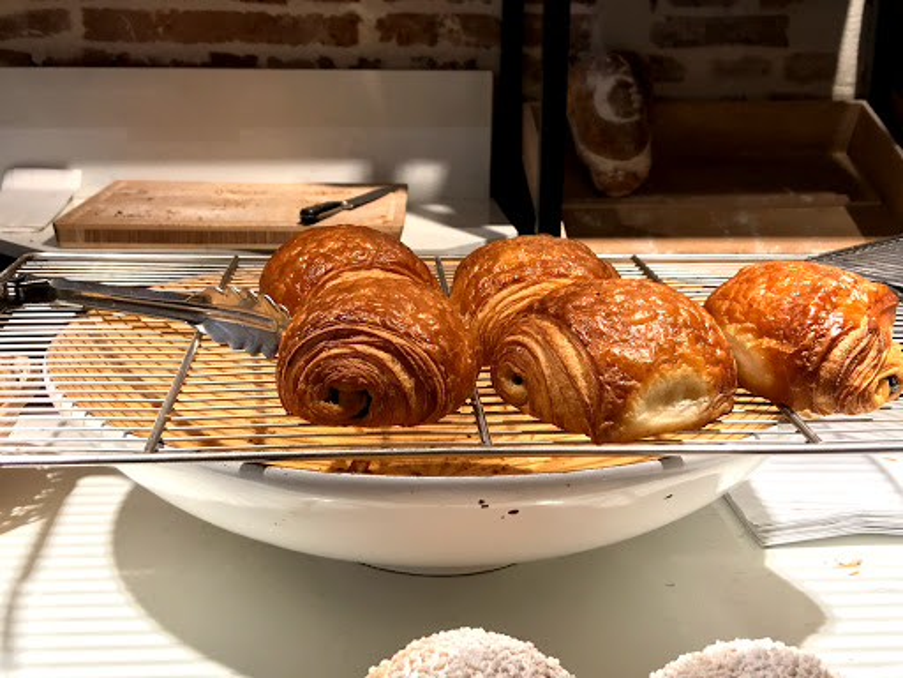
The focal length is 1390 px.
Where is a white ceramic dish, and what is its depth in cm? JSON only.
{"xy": [425, 505], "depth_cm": 78.7}
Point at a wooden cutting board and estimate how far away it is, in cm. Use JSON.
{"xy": [216, 216], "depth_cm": 136.8}
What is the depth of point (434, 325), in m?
0.834
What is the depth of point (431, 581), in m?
0.862
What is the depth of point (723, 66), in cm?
157.8
